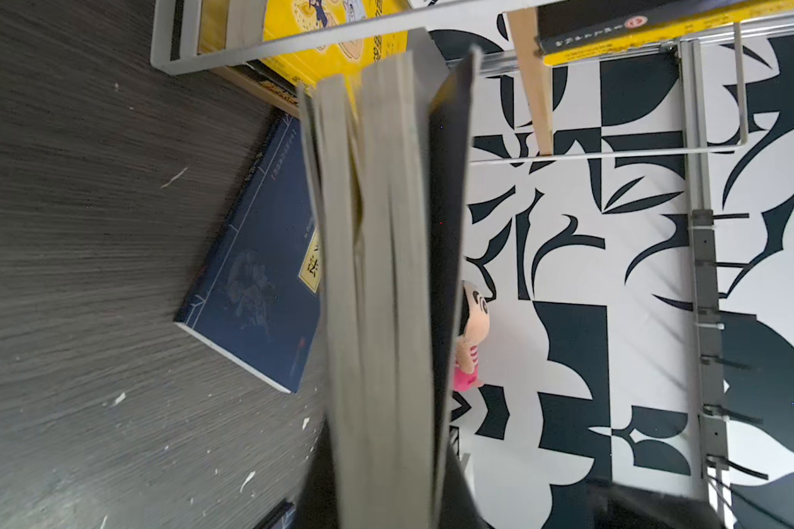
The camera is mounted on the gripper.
Question: Were the photo reflected across its vertical midline, where would the navy book at pixel (250, 309) end up, left or right?
Answer: right

Question: If someone wants to set a spoon beside the yellow label at pixel (305, 273) on the side opposite the gripper, which side, left or right, in the camera's view should they use?
Answer: left

